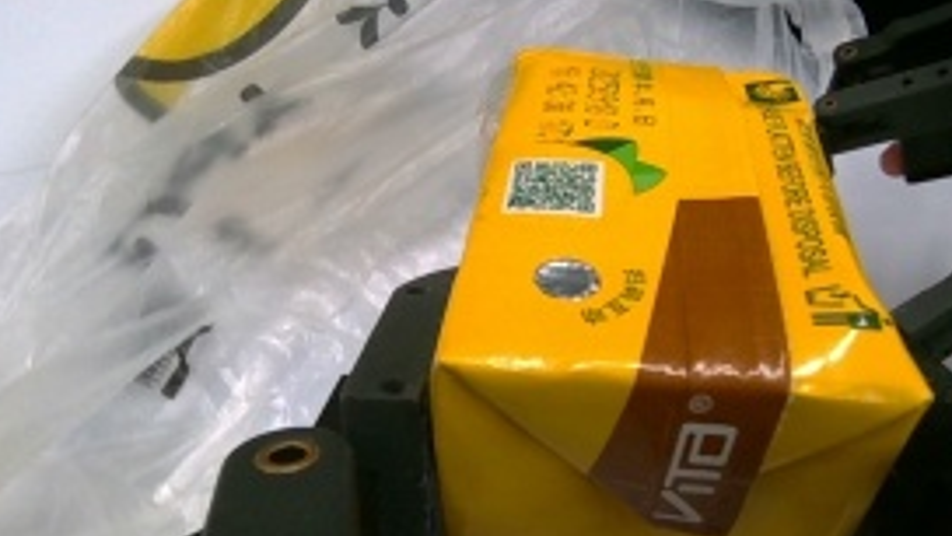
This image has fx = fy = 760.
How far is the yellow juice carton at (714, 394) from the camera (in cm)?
7.0
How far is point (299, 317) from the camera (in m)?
0.26
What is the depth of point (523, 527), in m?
0.08
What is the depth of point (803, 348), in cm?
7.2
